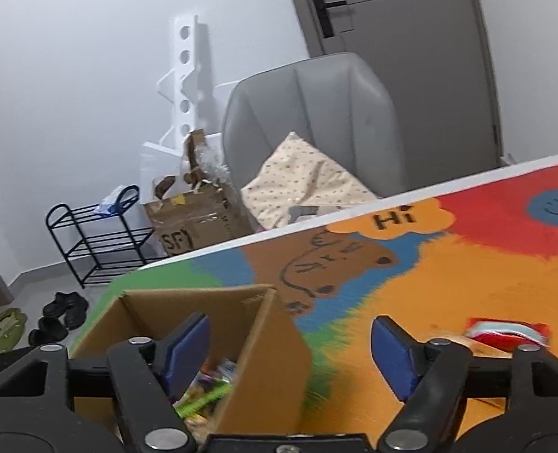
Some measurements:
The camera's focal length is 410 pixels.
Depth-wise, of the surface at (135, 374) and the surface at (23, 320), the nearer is the surface at (135, 374).
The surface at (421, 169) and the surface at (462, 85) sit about 1.6ft from each other.
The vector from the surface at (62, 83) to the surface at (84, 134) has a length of 1.0ft.
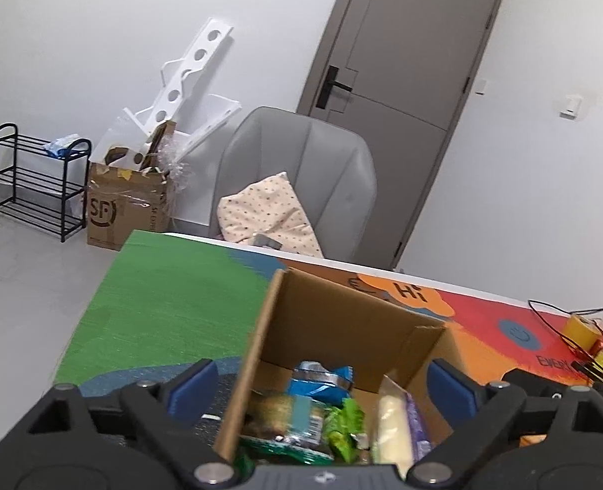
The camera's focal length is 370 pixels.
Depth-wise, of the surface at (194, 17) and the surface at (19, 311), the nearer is the surface at (19, 311).
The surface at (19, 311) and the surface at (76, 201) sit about 2.5ft from each other.
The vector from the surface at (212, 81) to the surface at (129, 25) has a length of 1.8ft.
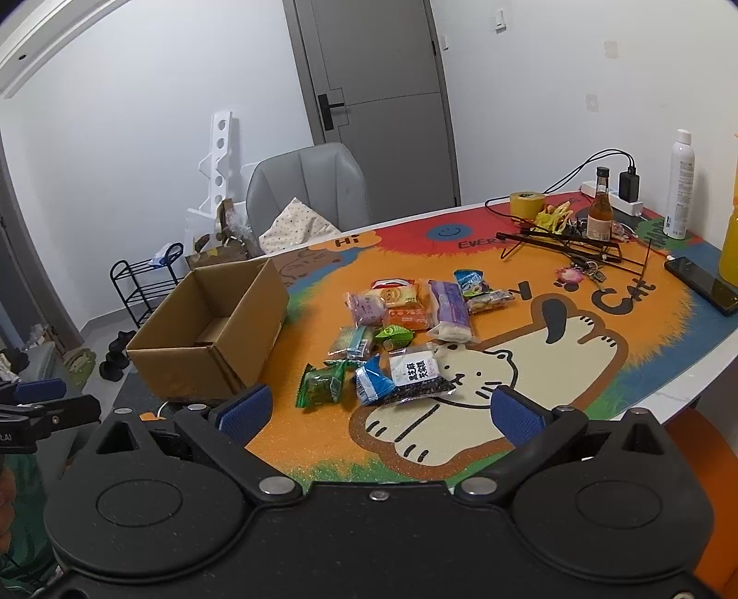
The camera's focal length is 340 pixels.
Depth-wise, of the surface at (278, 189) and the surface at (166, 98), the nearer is the surface at (278, 189).
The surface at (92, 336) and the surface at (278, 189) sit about 7.7ft from each other.
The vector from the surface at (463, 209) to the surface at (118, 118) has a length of 7.4ft.
